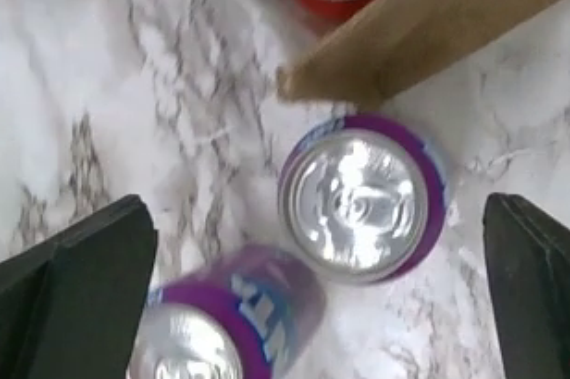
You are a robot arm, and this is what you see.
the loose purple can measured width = 6.2 cm.
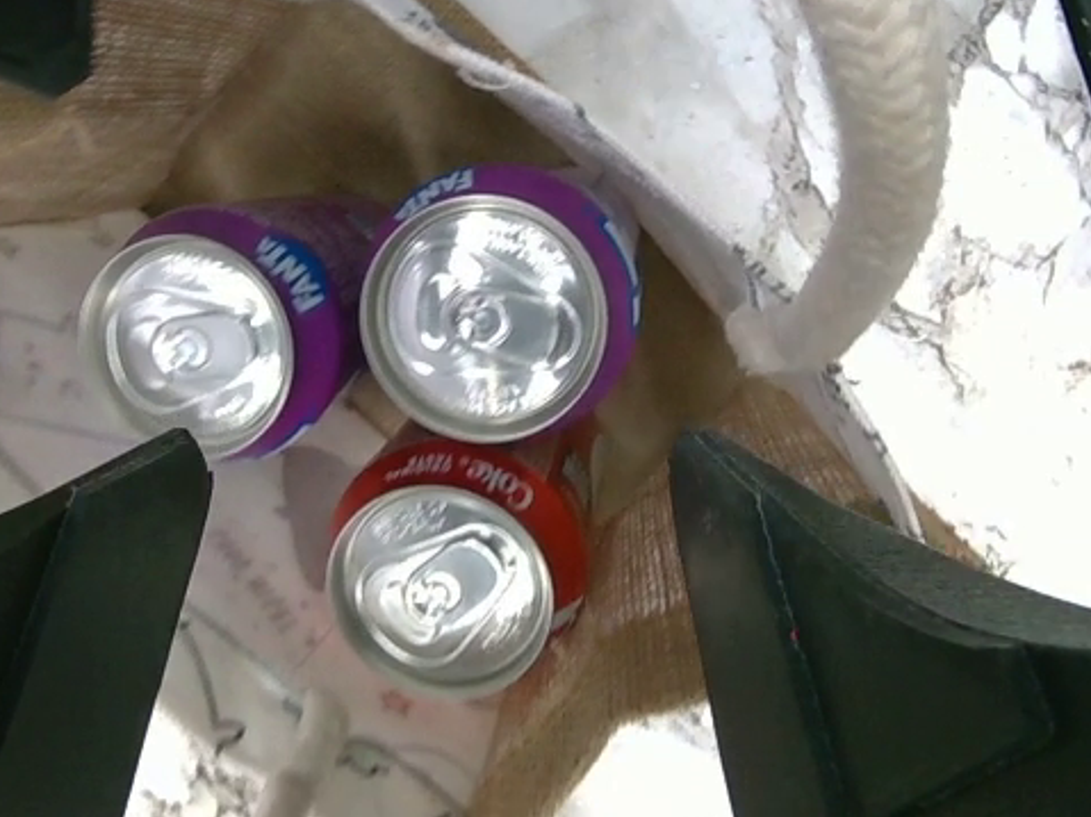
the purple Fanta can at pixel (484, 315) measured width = 6.2 cm.
